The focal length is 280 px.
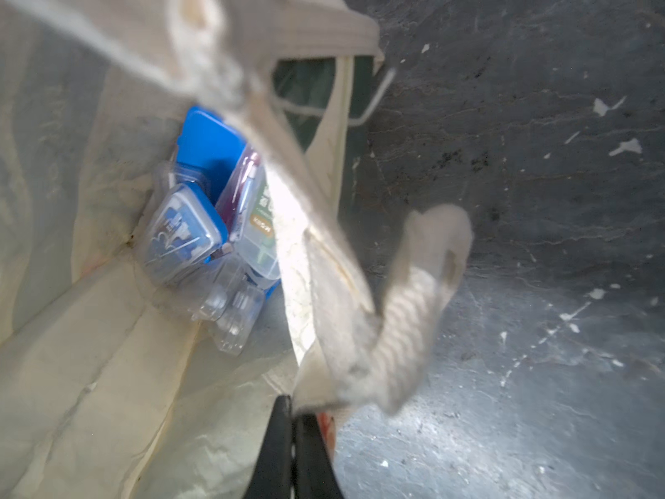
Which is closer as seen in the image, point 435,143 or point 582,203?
point 582,203

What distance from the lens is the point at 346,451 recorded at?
0.758 ft

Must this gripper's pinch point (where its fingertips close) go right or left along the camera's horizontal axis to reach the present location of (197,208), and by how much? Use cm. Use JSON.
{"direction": "left", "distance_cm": 8.0}

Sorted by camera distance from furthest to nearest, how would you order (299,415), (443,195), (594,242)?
(443,195) → (594,242) → (299,415)

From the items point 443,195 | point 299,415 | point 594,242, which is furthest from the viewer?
point 443,195

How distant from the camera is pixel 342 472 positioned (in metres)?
0.232

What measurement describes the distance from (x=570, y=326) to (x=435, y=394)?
87 mm

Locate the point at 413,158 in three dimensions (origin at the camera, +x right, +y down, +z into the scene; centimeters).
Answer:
(6.0, -6.4, 22.0)

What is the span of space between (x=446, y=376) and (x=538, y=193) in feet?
0.398

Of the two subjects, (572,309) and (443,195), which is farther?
(443,195)

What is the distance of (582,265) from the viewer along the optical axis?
0.173 m

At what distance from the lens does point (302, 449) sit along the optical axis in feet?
0.225

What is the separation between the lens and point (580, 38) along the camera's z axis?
0.591 feet

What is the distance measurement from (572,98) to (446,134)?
0.213 ft

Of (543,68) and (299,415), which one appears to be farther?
(543,68)

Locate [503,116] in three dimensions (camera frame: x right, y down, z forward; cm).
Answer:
(10.9, -8.0, 19.5)

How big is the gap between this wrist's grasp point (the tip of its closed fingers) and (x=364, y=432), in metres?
0.159

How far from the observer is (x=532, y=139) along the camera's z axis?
0.187 m

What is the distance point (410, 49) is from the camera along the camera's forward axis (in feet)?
0.744

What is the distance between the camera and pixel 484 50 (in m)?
0.202

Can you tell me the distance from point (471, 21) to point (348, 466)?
1.061 feet

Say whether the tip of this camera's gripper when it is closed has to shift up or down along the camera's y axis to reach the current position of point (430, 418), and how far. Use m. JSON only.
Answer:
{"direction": "down", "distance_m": 0.059}

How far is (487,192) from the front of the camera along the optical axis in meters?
0.197

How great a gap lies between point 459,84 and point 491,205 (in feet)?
0.274

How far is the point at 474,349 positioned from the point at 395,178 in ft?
0.408

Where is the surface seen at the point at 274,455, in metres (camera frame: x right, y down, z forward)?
(-0.014, 0.046, 0.066)

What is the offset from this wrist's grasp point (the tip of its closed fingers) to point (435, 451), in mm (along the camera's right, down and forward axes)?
(81, 78, 106)
